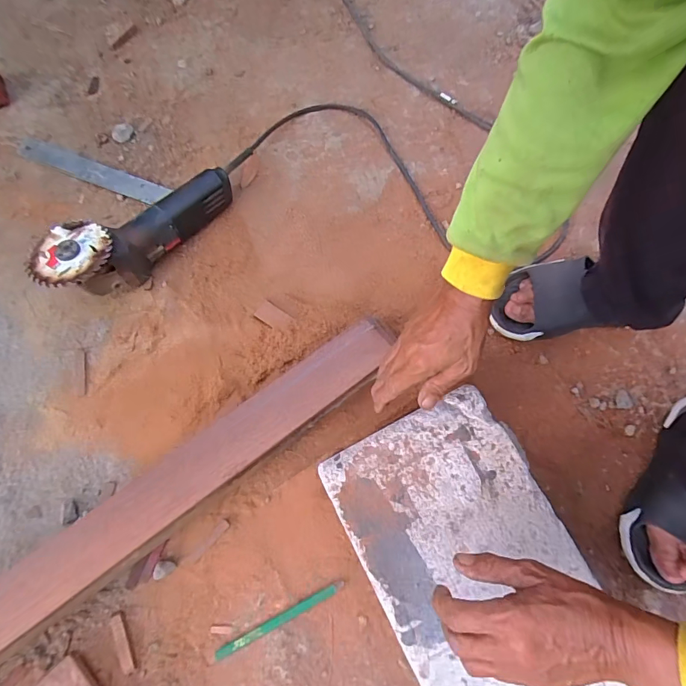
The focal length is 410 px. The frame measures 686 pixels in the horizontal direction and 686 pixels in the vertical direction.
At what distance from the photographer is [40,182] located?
65.1cm

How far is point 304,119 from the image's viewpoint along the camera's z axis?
26.66 inches

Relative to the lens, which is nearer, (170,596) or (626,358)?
(170,596)

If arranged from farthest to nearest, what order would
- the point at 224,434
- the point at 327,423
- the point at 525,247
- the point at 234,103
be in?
the point at 234,103 > the point at 327,423 > the point at 224,434 > the point at 525,247

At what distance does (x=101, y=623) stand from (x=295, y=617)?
0.24m

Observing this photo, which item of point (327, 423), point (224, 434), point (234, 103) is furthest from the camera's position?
point (234, 103)

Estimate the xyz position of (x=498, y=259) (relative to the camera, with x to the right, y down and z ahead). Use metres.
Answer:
(0.124, -0.066, 0.324)

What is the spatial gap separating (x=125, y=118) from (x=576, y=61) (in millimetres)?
716

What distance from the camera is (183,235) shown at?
0.61 metres

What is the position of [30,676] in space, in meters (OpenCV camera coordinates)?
(-0.368, 0.393, 0.478)

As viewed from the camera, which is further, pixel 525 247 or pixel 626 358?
pixel 626 358

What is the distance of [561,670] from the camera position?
280 millimetres

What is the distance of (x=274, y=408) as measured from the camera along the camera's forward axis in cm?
49.0

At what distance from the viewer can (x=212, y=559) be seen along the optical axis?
0.51 m

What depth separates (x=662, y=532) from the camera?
18.36 inches

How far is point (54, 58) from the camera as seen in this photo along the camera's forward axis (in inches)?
28.60

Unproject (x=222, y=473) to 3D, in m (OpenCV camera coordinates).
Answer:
(-0.137, 0.149, 0.464)

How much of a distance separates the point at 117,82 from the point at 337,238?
50.2cm

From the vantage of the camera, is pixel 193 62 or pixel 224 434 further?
pixel 193 62

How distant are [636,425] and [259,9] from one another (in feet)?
3.11

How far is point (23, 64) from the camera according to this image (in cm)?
72.0

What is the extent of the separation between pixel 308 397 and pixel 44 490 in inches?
14.58

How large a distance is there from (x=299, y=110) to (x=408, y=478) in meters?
0.60
